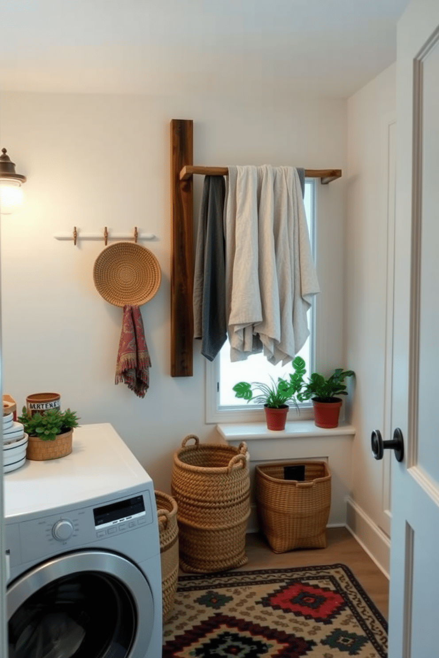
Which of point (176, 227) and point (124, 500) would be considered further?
point (176, 227)

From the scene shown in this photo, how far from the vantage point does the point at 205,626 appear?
2.31 m

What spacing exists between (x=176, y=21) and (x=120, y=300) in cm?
129

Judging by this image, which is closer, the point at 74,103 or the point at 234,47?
the point at 234,47

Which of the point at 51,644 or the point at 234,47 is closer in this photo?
the point at 51,644

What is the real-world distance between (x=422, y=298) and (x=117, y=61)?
189 cm

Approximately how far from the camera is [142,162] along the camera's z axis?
2973 mm

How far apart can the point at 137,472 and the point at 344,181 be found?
197 centimetres

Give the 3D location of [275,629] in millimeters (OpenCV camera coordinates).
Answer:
(216, 1154, 2285)

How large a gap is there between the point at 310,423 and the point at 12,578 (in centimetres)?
193

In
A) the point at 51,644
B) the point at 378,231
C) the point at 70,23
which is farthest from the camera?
the point at 378,231

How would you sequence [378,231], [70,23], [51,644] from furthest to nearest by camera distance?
[378,231] > [70,23] > [51,644]

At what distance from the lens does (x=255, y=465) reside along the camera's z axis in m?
3.07

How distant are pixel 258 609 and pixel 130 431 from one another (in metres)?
1.07

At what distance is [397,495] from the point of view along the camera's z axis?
1.33 m

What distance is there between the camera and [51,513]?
1684mm

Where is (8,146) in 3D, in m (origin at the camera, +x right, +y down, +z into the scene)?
(-1.01, -0.87, 2.84)

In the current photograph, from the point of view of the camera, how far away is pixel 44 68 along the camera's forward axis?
8.40 feet

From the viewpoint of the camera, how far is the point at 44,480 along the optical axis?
6.27ft

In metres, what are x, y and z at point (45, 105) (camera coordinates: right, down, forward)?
(-0.84, -1.07, 2.87)

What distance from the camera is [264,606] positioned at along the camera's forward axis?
8.00ft

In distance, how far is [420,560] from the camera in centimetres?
117

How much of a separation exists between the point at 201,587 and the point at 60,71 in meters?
2.34
